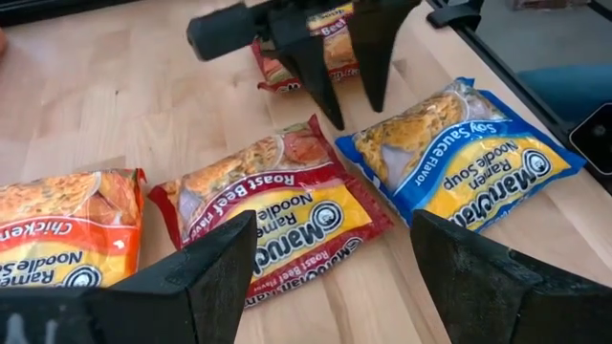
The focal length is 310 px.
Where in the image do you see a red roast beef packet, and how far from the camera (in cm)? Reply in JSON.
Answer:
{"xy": [277, 215], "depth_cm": 20.8}

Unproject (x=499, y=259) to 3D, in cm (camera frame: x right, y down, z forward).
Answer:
(4.3, 1.9, 6.9)

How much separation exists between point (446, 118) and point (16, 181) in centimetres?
37.2

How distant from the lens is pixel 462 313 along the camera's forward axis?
7.8cm

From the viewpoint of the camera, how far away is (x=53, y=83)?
34.8 cm

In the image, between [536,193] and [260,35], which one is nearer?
[260,35]

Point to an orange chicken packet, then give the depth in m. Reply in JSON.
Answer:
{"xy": [58, 229], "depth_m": 0.214}

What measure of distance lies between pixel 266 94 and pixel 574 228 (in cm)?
28.0

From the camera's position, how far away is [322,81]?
0.204 m

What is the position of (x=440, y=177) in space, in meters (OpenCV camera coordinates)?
(0.089, 0.001, 0.208)

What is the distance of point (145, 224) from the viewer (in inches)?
9.57

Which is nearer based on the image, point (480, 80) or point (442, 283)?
point (442, 283)

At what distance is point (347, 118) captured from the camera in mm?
291

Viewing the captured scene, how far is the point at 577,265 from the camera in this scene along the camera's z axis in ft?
0.675

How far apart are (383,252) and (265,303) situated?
0.089m

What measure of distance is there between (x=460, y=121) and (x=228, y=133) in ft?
0.650

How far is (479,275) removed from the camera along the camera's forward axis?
71 mm

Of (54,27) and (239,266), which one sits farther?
(54,27)

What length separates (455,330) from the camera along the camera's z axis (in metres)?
0.082
